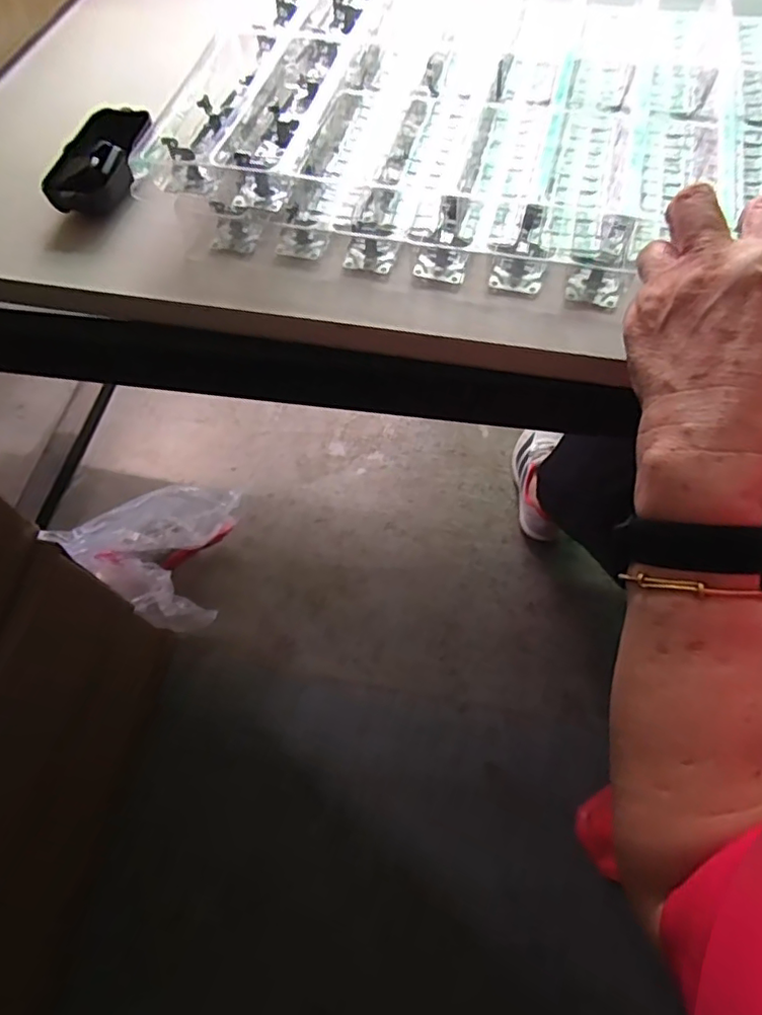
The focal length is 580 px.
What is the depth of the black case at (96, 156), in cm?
45.3
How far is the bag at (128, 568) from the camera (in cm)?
106.3
